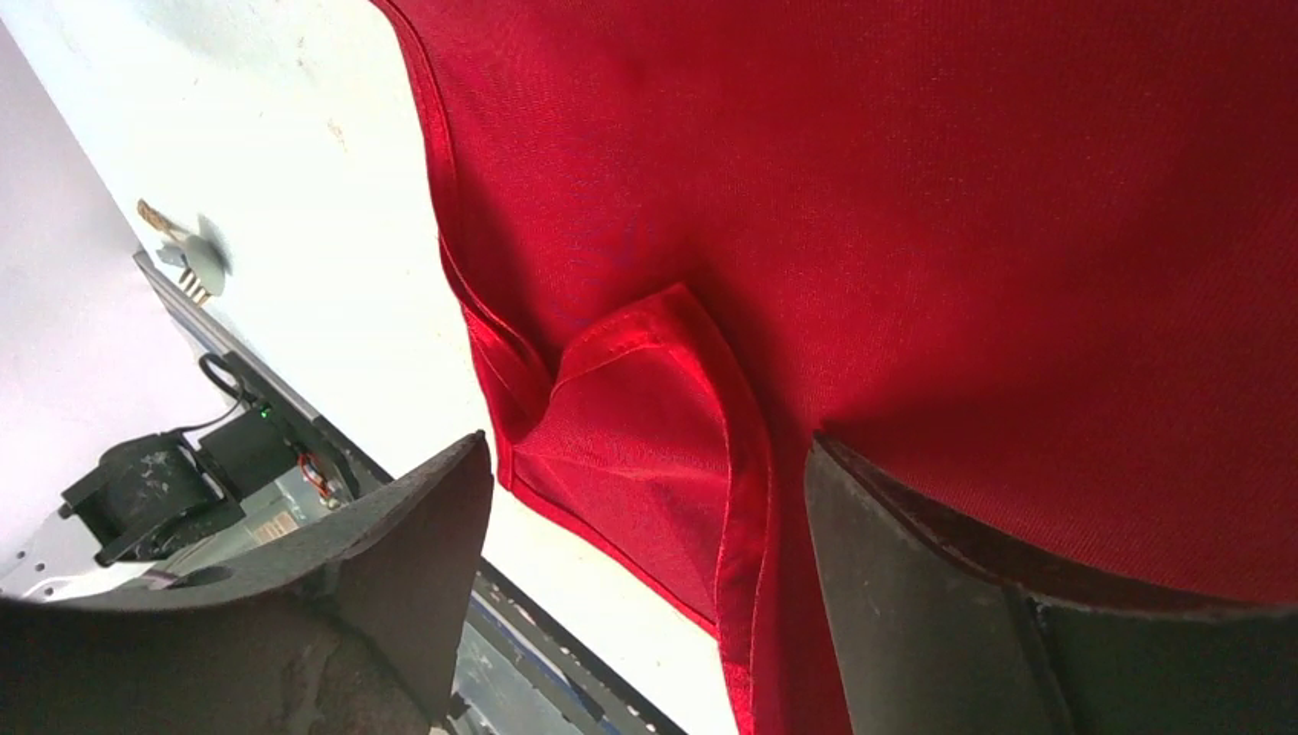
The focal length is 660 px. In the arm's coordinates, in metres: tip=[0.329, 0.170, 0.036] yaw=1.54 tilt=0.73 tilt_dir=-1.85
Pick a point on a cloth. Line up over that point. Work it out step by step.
Cloth: at (903, 225)
Spot straight below the gripper: (694, 402)
Error right in the picture ≈ 0.035 m
Error up in the picture ≈ 0.059 m
Picture right, in the arm's axes = (cos(yaw), sin(yaw)) = (cos(1.54), sin(1.54)) = (0.031, 1.000)
Picture up, in the arm's axes = (-sin(yaw), cos(yaw)) = (-1.000, 0.031)
Move = error right · picture right + error up · picture up = 0.035 · (0.031, 1.000) + 0.059 · (-1.000, 0.031) = (-0.058, 0.037) m
Goal = tip + move = (0.329, 0.170) + (-0.058, 0.037) = (0.271, 0.207) m
Length of the move = √((-0.058)² + 0.037²) = 0.069 m
Lined up to begin with (within 0.02 m)? 0.069 ≥ 0.02, so no
